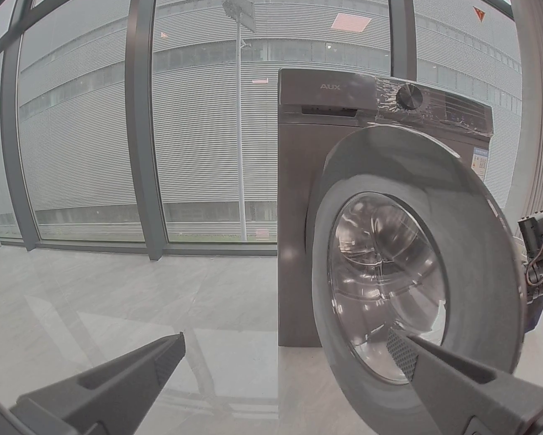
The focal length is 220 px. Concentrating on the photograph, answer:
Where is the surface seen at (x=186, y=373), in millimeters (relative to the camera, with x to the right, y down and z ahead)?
(-279, 497, 572)

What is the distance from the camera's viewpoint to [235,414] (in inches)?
17.98

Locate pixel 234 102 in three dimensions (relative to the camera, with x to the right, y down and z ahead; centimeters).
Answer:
(-20.3, -62.4, 110.2)

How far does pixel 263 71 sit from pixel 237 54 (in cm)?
17.1

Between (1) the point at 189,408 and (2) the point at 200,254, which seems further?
(2) the point at 200,254

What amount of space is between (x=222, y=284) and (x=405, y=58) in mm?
1508

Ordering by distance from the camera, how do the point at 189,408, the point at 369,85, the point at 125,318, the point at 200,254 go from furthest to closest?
1. the point at 200,254
2. the point at 125,318
3. the point at 189,408
4. the point at 369,85

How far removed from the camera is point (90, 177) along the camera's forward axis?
1243mm

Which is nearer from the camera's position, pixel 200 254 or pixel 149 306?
pixel 149 306

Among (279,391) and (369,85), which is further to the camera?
(279,391)

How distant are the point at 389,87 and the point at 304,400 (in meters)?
0.835

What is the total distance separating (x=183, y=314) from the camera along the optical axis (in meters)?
0.832

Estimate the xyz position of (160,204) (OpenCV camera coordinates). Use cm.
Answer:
(-70.2, -8.3, 128.7)

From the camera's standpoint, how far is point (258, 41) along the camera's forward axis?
38.64 inches

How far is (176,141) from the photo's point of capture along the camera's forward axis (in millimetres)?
1178

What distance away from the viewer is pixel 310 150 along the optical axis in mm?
459

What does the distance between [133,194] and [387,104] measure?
56.54 inches

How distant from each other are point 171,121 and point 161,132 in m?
0.089

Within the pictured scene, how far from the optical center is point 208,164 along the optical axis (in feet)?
3.991

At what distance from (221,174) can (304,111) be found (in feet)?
2.879

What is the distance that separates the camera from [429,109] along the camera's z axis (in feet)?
1.306

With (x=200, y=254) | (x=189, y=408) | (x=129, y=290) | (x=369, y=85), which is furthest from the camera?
(x=200, y=254)

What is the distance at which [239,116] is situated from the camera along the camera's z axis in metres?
1.124
